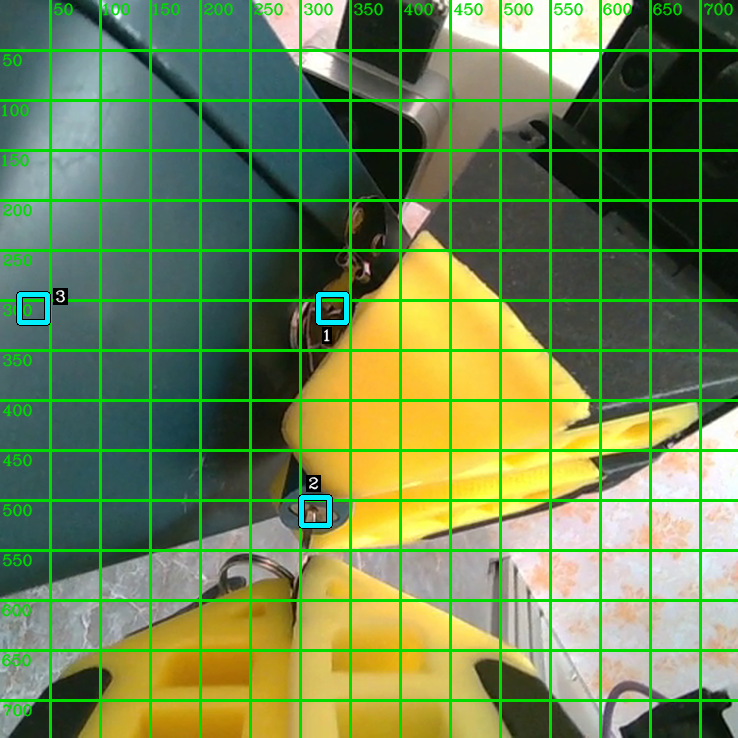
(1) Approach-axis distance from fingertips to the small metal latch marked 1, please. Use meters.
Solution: Measured along the approach axis, the fingertips are short of the small metal latch marked 1 by 0.026 meters.
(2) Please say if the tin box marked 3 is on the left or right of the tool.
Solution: Aligning the TCP with the tin box marked 3 requires a shift to the left.
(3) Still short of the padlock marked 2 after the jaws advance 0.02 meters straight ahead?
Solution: No
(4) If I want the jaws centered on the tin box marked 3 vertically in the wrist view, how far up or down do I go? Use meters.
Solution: In the wrist view, the vertical jog that puts the tool tip in line with the tin box marked 3 is 0.054 meters up.
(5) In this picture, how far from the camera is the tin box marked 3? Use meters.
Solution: The tin box marked 3 lies at roughly 0.052 meters from the camera.
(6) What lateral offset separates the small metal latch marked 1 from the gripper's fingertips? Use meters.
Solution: The side offset from the fingertips to the small metal latch marked 1 works out to 0.006 meters to the right.
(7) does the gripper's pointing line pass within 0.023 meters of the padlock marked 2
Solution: Yes
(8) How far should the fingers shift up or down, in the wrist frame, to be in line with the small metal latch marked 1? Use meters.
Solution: In the gripper's frame, the small metal latch marked 1 sits relative to its pointing line, up or down, at 0.038 meters up.
